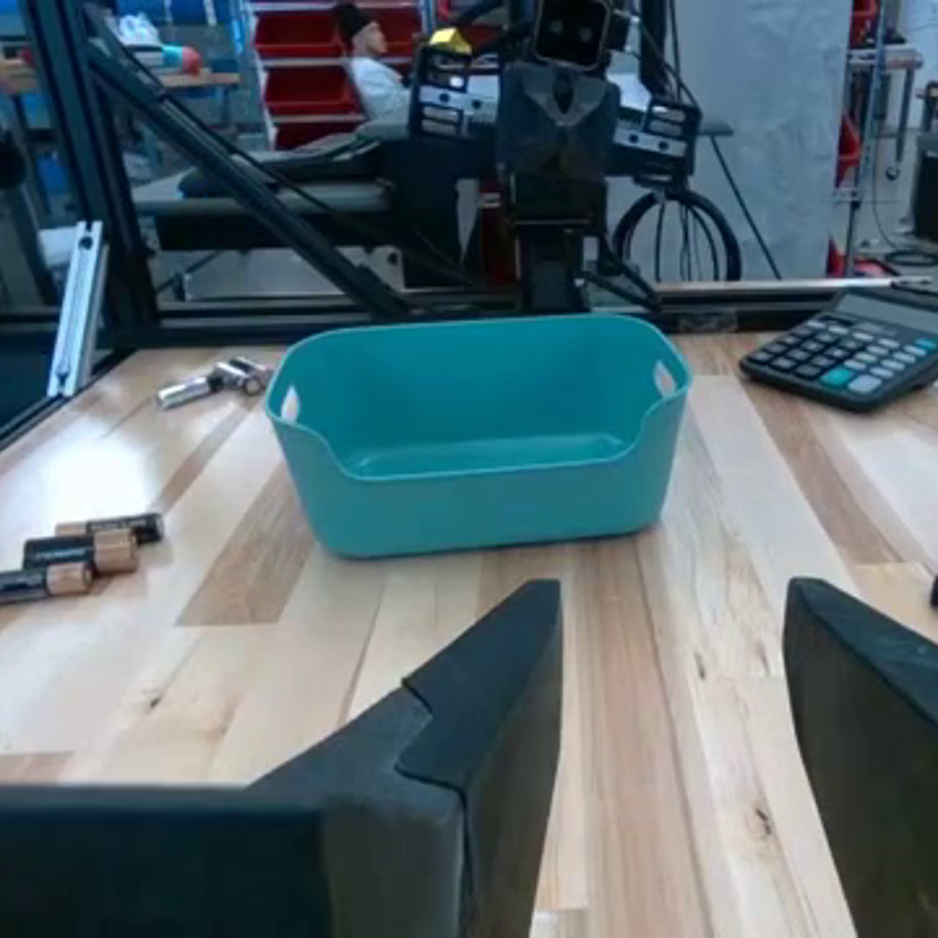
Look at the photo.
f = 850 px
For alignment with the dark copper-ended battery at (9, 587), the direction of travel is left.
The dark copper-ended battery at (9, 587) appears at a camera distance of 38.5 cm.
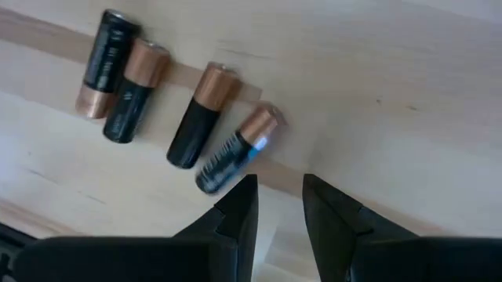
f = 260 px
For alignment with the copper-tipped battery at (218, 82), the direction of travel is left.
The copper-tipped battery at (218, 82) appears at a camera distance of 10.3 cm.
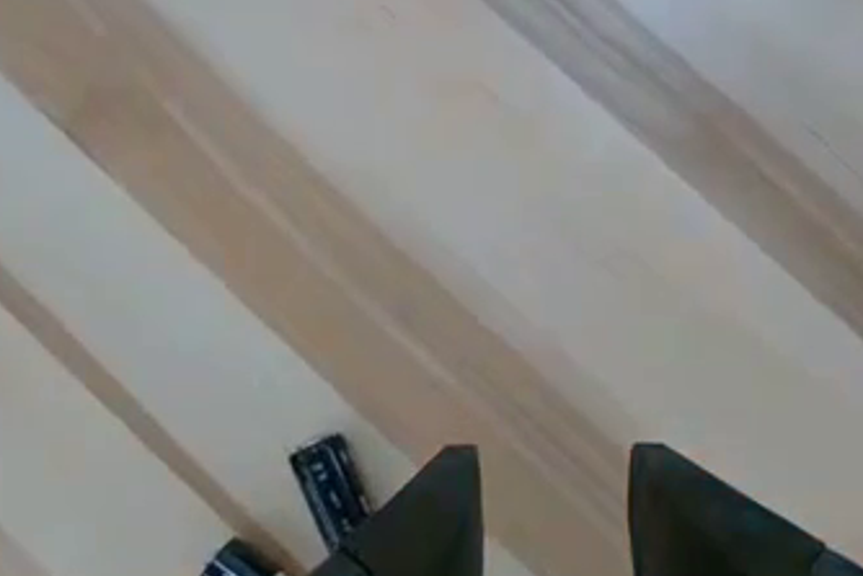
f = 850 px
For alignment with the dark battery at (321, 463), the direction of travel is left.
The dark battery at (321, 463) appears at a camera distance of 19.7 cm.
